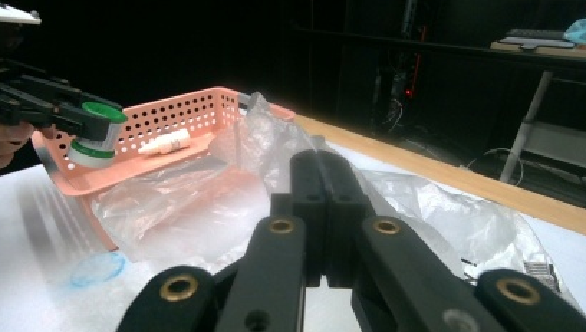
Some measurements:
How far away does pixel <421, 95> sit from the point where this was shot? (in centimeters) Roughly 199.3cm.
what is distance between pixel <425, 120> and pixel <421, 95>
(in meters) 0.158m or so.
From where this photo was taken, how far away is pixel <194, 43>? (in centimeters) I'd estimate 136.1cm.
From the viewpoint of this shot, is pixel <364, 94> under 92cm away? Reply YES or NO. NO
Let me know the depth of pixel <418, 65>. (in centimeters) Its depth is about 196.2cm.
